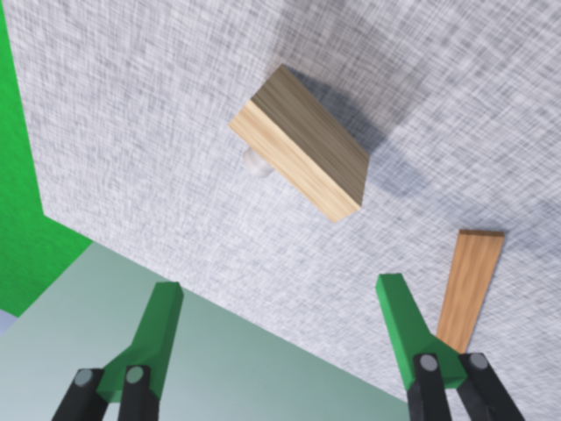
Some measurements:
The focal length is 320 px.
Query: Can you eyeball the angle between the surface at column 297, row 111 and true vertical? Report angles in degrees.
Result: 0°
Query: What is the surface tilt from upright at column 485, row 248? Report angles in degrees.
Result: 90°
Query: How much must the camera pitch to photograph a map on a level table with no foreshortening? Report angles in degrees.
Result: 45°
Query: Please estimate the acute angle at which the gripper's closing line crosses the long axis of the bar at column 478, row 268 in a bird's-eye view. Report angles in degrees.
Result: 80°
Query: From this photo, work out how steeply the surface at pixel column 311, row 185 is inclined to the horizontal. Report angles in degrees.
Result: 0°
